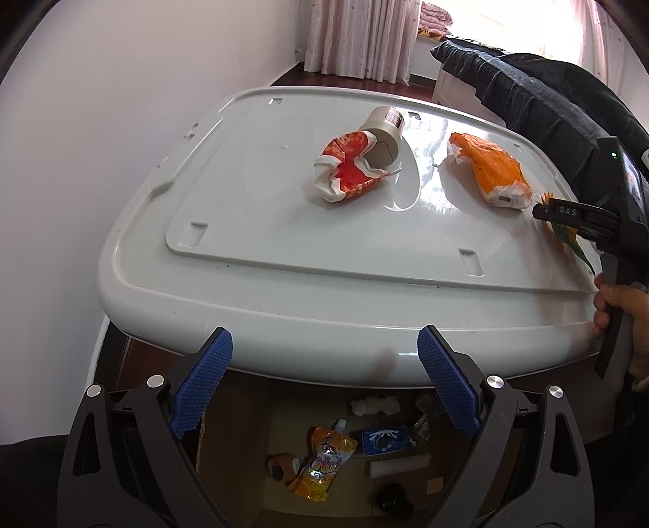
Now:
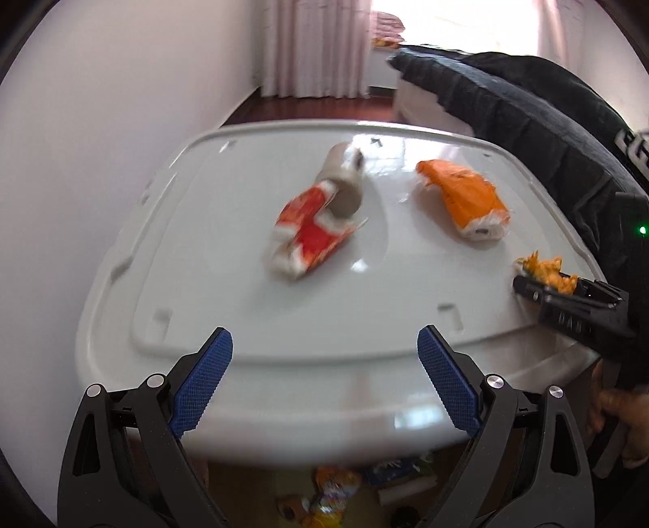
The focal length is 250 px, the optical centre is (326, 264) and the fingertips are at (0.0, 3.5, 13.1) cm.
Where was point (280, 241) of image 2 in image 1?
[323, 168]
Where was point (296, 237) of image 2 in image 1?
[337, 171]
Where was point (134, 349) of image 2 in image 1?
[165, 251]
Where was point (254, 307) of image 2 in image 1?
[290, 223]
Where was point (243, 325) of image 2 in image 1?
[278, 237]
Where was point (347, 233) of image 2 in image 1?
[383, 176]
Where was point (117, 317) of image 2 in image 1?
[151, 227]
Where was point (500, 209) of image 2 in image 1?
[522, 183]
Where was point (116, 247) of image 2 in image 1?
[158, 170]
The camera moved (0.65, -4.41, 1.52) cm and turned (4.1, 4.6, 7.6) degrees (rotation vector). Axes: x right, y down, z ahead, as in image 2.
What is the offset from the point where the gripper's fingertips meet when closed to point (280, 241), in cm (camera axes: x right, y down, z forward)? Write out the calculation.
Same point in image 1: (323, 168)
Lens distortion: too large to triangulate
Estimated depth ~ 18.2 cm
Right of the camera ~ -3.5 cm
Down from the camera ~ -1.7 cm
From the fingertips = (right, down, depth) - fingertips = (-3.5, -1.7, 18.2) - (0.0, 3.5, 13.1) = (-3.5, -5.2, 5.1) cm
Between the fingers? no
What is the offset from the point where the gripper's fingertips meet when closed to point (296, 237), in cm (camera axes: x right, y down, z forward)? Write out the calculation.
Same point in image 1: (337, 171)
Lens distortion: too large to triangulate
Estimated depth ~ 18.8 cm
Right of the camera = (x - centre x) * depth / focal length = (296 - 326) * 18.8 / 250 = -2.3 cm
Down from the camera = (y - centre y) * depth / focal length = (237 - 264) * 18.8 / 250 = -2.0 cm
From the fingertips = (right, down, depth) - fingertips = (-2.3, -2.0, 18.8) - (0.0, 3.5, 13.1) = (-2.3, -5.5, 5.7) cm
Between the fingers? no
